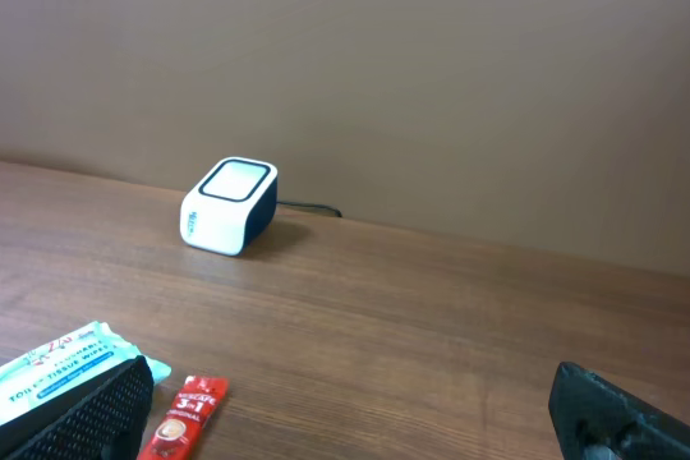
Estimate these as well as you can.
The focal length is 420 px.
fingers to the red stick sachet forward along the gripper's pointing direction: 5.9 inches
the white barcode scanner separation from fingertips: 16.9 inches
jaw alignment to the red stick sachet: 4.4 inches to the left; 6.5 inches down
